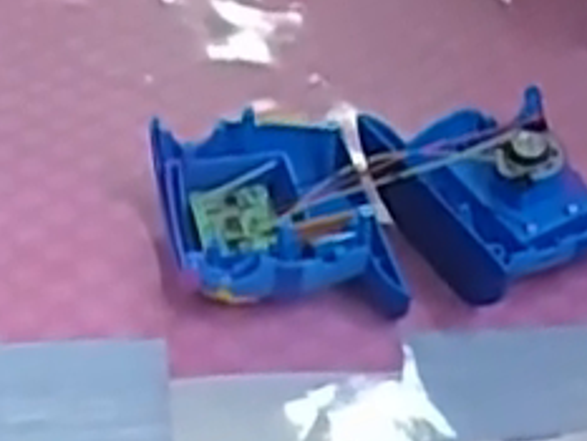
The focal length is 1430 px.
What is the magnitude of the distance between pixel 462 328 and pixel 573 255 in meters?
0.051

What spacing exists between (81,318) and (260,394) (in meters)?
0.072

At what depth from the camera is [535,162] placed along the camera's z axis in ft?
1.753

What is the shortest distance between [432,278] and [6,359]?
15.5 centimetres

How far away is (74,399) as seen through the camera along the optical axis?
47.5 centimetres

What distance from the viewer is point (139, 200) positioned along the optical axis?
0.557 meters

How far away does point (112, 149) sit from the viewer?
58.5cm

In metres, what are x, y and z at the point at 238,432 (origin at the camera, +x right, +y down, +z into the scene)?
(-0.018, 0.068, 0.468)

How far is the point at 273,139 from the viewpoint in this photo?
0.549 meters

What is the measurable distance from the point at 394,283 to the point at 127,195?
11.8 cm

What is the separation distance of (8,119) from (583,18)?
277mm

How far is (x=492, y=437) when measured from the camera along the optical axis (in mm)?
472

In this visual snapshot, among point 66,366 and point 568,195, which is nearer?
point 66,366

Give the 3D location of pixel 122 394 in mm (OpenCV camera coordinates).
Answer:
(-57, 58, 479)

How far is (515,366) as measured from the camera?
0.503 m

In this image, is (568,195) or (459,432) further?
(568,195)

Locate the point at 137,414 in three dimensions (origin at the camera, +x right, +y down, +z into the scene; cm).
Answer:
(-5.1, 6.3, 47.3)

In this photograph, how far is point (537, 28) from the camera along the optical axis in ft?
2.283

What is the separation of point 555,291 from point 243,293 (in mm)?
120

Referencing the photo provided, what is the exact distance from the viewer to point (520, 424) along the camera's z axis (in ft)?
1.562

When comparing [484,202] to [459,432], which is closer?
[459,432]
